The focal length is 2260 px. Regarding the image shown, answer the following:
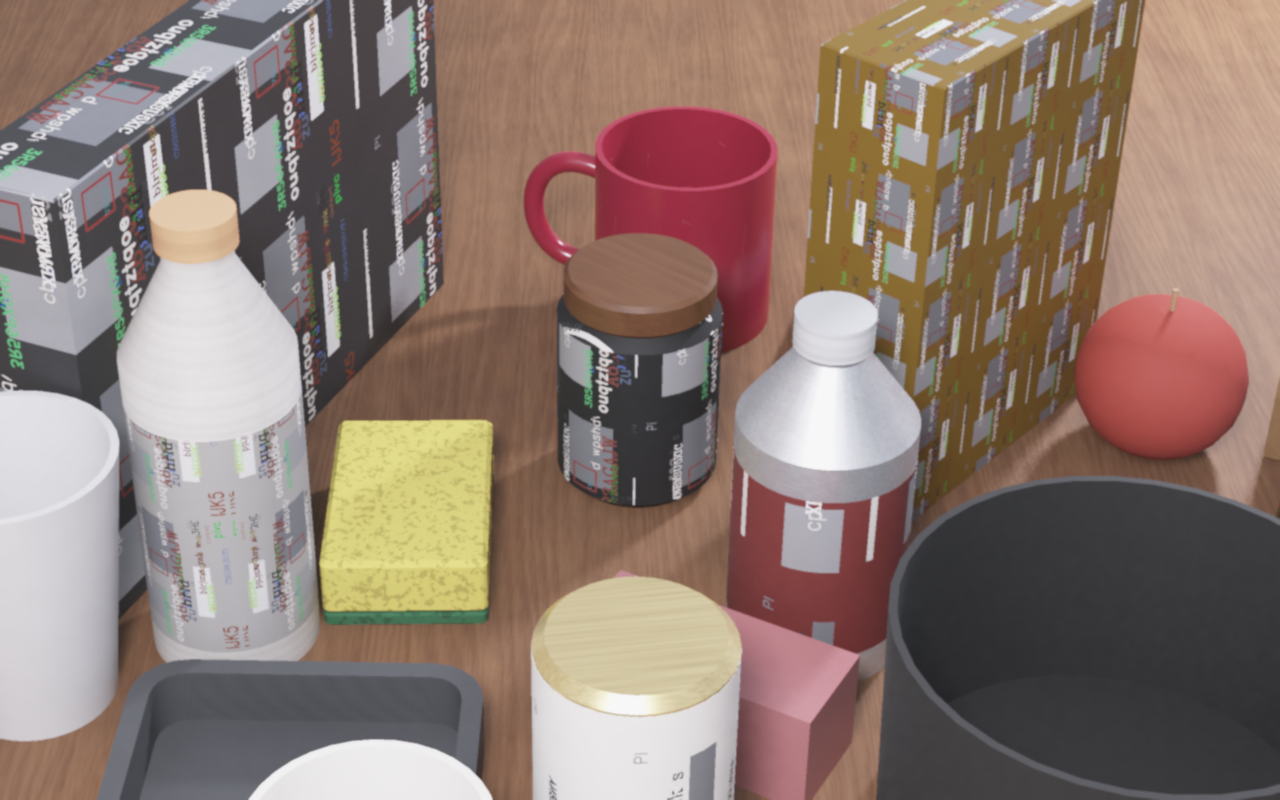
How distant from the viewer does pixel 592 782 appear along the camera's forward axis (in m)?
0.70

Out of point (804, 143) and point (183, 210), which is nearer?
point (183, 210)

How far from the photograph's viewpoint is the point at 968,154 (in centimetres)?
87.4

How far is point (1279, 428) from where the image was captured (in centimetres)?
99.3

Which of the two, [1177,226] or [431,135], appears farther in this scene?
[1177,226]

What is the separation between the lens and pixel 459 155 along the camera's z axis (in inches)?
48.47

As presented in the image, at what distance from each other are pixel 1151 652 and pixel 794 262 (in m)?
0.34

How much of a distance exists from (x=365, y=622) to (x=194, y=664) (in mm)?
82

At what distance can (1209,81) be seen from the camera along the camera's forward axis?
4.342 ft

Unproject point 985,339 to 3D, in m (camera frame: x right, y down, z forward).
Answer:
(0.145, -0.025, 0.948)

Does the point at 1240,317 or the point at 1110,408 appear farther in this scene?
the point at 1240,317

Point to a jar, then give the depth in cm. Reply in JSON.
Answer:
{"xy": [638, 369], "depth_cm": 92.0}

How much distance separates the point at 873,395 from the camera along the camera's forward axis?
819 millimetres

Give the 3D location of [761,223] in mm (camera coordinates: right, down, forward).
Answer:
(56, -82, 1046)

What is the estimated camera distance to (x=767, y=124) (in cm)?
126.8

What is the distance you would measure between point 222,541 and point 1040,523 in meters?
0.30

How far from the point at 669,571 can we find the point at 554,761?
0.23 m

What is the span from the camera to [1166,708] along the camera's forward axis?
859 millimetres
